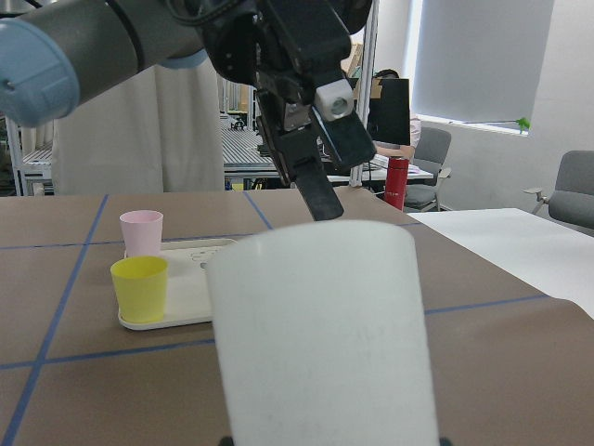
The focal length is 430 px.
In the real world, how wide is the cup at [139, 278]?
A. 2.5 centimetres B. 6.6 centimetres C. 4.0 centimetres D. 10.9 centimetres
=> B. 6.6 centimetres
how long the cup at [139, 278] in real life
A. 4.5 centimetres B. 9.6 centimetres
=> B. 9.6 centimetres
